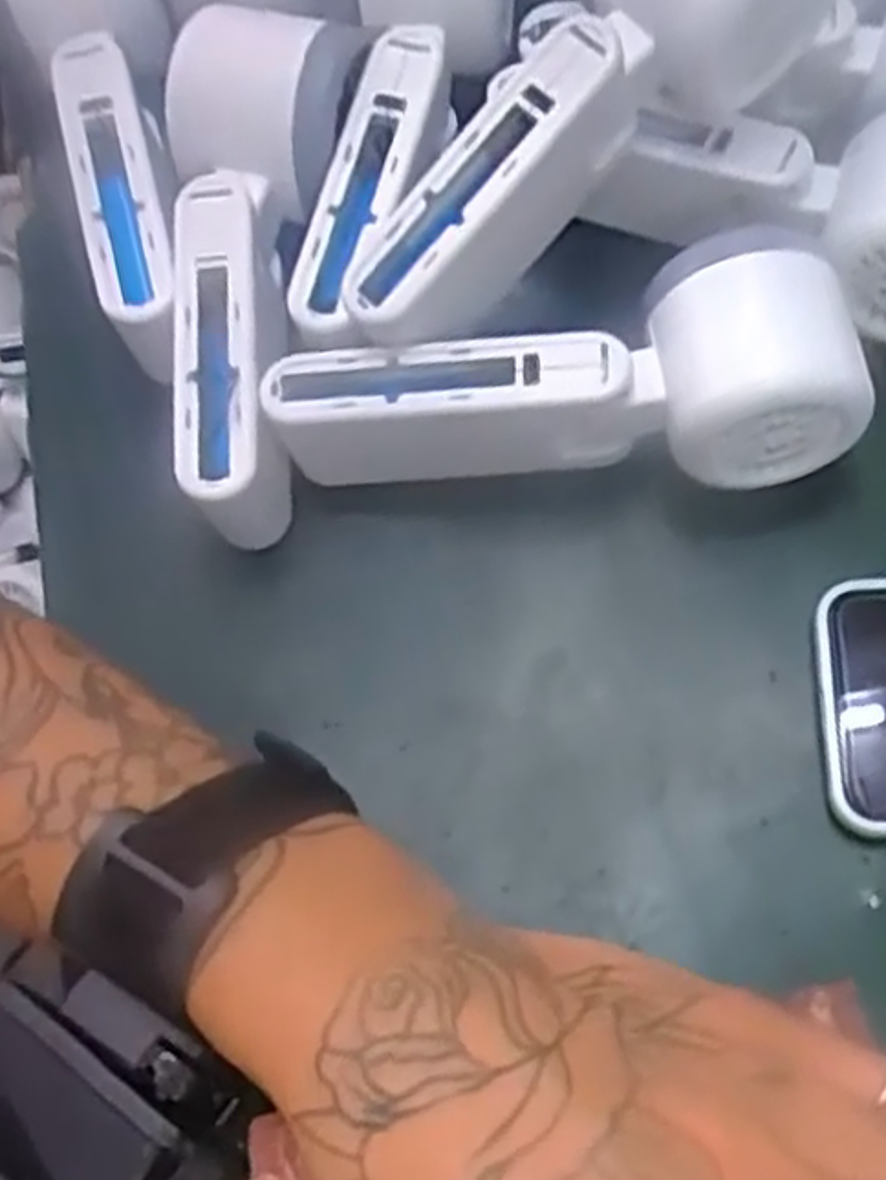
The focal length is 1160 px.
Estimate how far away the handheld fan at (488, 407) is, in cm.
33.4
